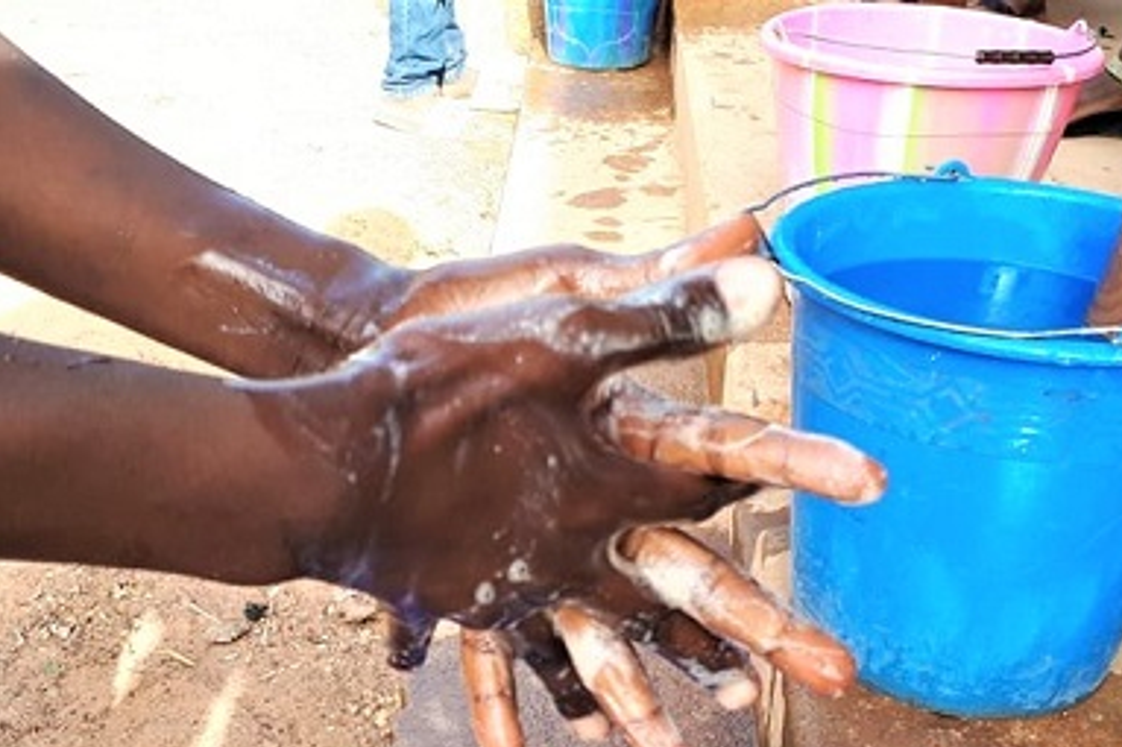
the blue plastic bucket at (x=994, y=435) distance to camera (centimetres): 111
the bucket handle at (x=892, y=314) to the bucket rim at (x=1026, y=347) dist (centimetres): 7
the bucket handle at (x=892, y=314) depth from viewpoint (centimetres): 109
